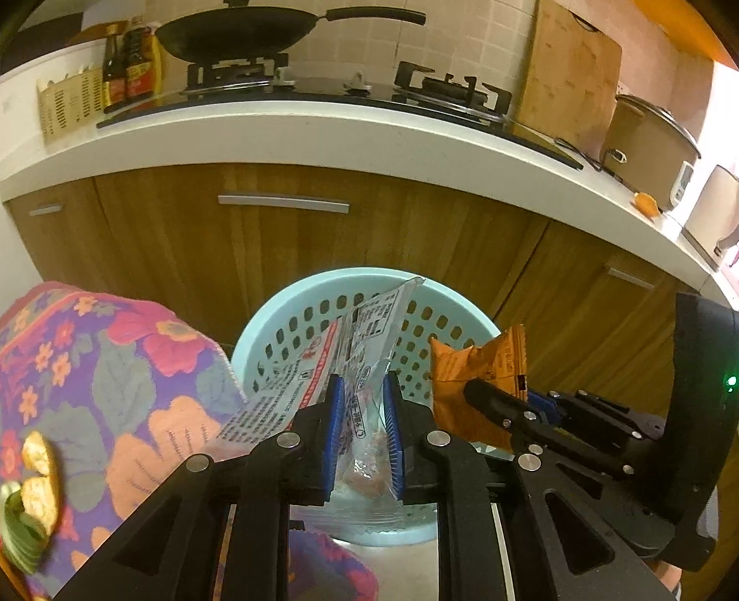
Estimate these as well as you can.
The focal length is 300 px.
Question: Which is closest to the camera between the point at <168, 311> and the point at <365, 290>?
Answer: the point at <168, 311>

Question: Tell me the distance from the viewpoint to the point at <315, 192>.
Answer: approximately 28.4cm

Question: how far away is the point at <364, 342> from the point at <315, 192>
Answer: approximately 20.5cm

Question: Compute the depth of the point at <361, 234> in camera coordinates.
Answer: approximately 32.1cm

